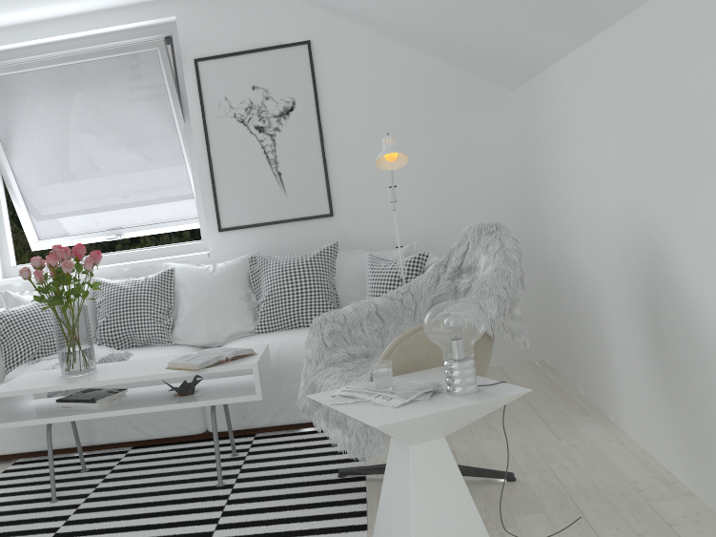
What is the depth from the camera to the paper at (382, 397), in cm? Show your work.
Edges: (332, 397), (441, 389)
Physical size across the line of sight ≈ 34.1 cm
Apparent size = √((441 - 332)² + (397 - 389)²) = 109 px
Focal length ≈ 850 px
Depth = focal length × physical size / apparent size = 850 × 34.1 / 109 = 265.9 cm
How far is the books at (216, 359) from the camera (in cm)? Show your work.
Edges: (169, 368), (249, 348)
Physical size across the line of sight ≈ 36.4 cm
Apparent size = √((249 - 169)² + (368 - 348)²) = 82 px
Depth = focal length × physical size / apparent size = 850 × 36.4 / 82 = 377.3 cm
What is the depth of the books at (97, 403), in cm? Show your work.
Edges: (55, 404), (125, 398)
Physical size across the line of sight ≈ 31.8 cm
Apparent size = √((125 - 55)² + (404 - 398)²) = 70 px
Depth = focal length × physical size / apparent size = 850 × 31.8 / 70 = 386.1 cm
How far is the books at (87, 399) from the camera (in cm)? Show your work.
Edges: (57, 398), (124, 397)
Physical size across the line of sight ≈ 30.5 cm
Apparent size = √((124 - 57)² + (398 - 397)²) = 67 px
Depth = focal length × physical size / apparent size = 850 × 30.5 / 67 = 386.9 cm
